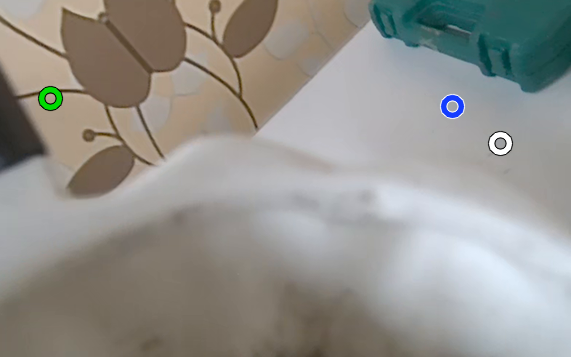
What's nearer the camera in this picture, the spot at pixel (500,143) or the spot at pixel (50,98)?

spot at pixel (500,143)

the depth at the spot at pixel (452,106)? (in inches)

20.3

